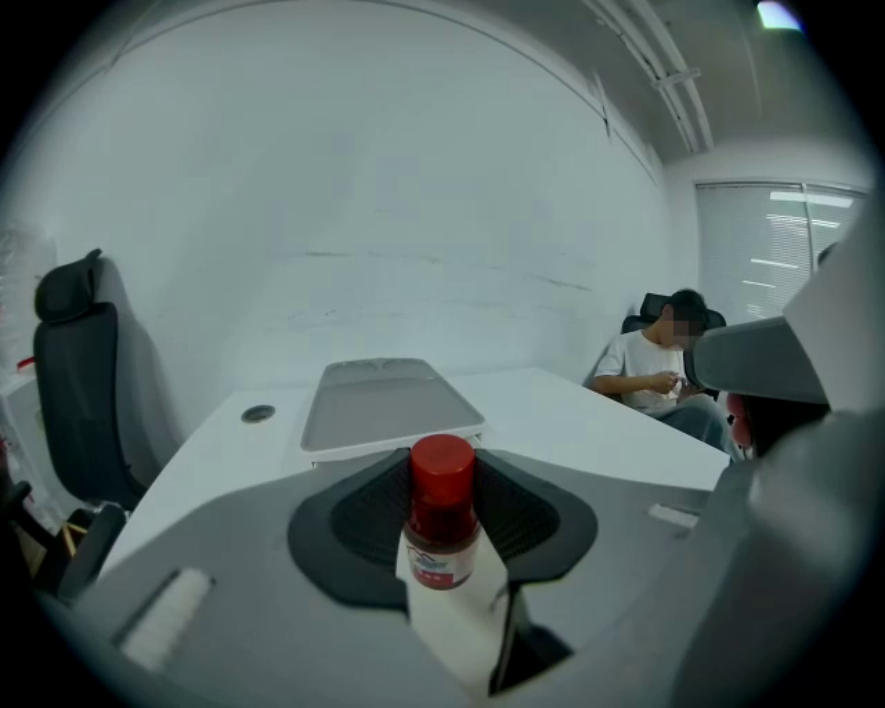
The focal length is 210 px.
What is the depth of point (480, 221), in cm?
52.4
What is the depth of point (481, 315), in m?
0.605
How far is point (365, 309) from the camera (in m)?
0.475
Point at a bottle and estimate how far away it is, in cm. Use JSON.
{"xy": [443, 516], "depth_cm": 8.6}
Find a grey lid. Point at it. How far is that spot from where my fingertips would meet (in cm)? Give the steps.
Where the fingertips would meet: at (456, 447), depth ≈ 11.0 cm
Grey lid: at (389, 403), depth ≈ 26.0 cm
Forward = object depth - fingertip depth = 26.0 - 11.0 = 15.0 cm
Right of the fingertips ≈ -7.6 cm
Down from the fingertips ≈ 1.3 cm
Straight-line distance = √(forward² + right² + down²) = √(15.0² + (-7.6)² + 1.3²) = 16.9 cm
